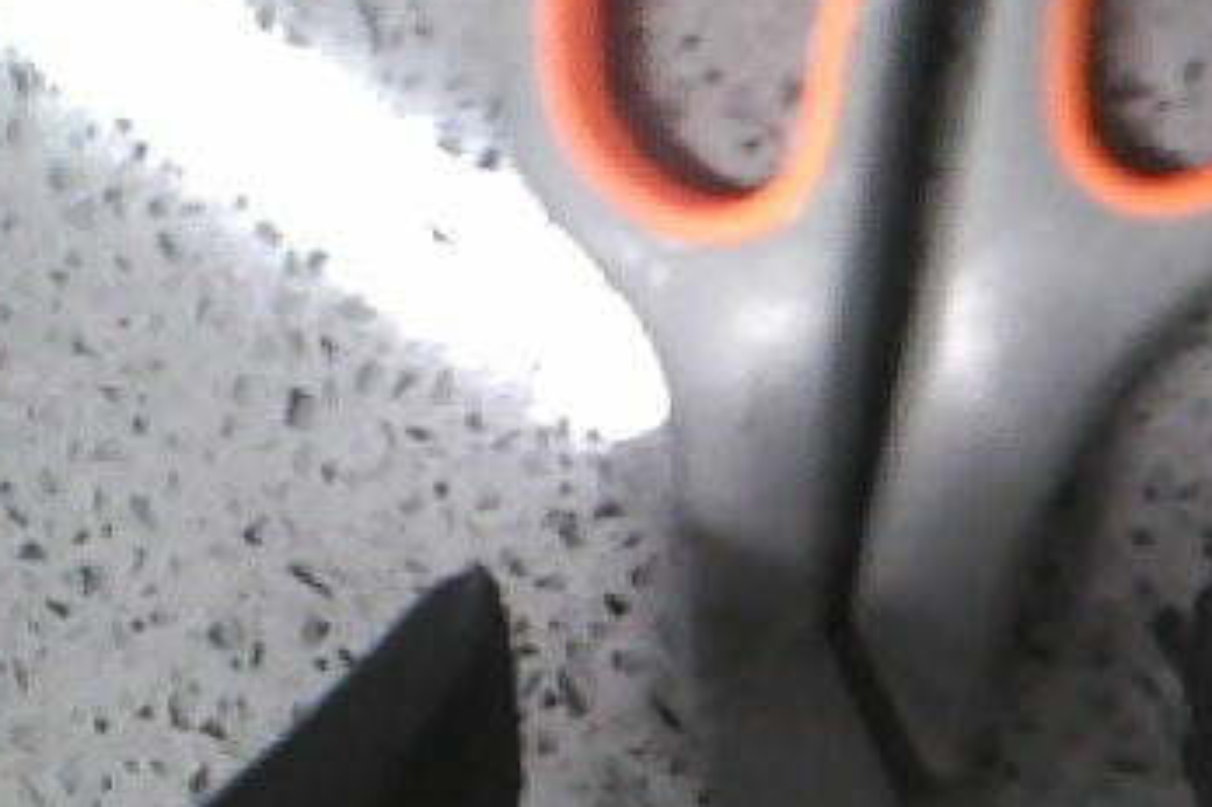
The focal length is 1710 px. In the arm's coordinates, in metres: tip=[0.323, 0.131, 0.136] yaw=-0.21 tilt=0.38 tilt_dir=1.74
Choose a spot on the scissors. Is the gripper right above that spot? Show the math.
Scissors: at (888, 413)
Going straight down, the gripper lands at: (901, 634)
Error right in the image: about 0.000 m
Error up in the image: about 0.016 m
Image right, in the arm's axes = (cos(yaw), sin(yaw)) = (cos(-0.21), sin(-0.21)) = (0.978, -0.208)
Image up, in the arm's axes = (-sin(yaw), cos(yaw)) = (0.208, 0.978)
Move = error right * image right + error up * image up = 0.000 * (0.978, -0.208) + 0.016 * (0.208, 0.978) = (0.003, 0.016) m
Target = tip + move = (0.323, 0.131) + (0.003, 0.016) = (0.326, 0.147) m
Distance to move = sqrt(0.003^2 + 0.016^2) = 0.016 m
Lined up (within 0.02 m)? 0.016 < 0.02, so yes
